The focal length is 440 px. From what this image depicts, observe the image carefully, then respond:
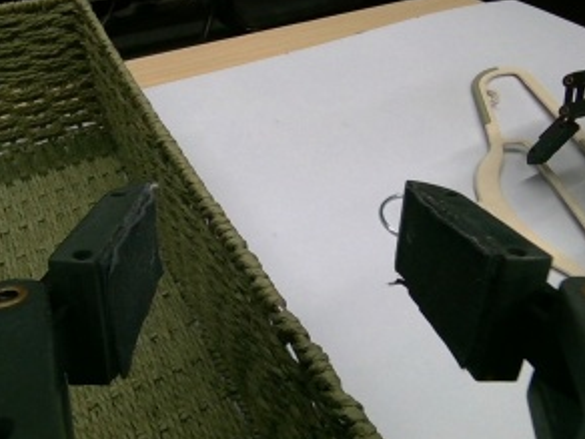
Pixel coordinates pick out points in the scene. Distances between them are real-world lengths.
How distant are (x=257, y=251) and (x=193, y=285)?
8.0 cm

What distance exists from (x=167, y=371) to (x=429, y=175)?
0.260 m

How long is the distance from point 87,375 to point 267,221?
0.818 ft

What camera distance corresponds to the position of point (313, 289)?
28.7 cm

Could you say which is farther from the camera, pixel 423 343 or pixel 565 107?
pixel 565 107

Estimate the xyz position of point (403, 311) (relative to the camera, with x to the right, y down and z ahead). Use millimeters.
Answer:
(69, 58, 283)

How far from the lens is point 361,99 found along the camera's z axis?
44.5cm

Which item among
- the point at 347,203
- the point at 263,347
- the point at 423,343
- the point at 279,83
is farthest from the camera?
the point at 279,83

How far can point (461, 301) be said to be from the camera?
87mm

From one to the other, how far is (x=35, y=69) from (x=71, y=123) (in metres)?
0.054

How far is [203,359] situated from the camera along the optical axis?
241 millimetres

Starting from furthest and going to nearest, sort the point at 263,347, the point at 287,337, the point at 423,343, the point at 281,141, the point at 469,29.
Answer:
the point at 469,29, the point at 281,141, the point at 423,343, the point at 263,347, the point at 287,337

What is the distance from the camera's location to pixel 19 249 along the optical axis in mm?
278

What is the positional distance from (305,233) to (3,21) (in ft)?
0.839

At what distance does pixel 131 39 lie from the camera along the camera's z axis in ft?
5.269

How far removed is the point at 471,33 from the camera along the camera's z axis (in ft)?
1.877

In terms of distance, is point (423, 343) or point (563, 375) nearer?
point (563, 375)

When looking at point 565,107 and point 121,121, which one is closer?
point 121,121

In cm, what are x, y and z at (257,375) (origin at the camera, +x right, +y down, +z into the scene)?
(-1.4, 6.3, 17.5)

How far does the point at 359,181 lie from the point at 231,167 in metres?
0.106

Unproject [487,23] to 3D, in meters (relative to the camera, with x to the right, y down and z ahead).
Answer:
(0.257, -0.260, 0.595)

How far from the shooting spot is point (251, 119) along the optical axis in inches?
16.05

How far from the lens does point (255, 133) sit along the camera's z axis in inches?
15.51
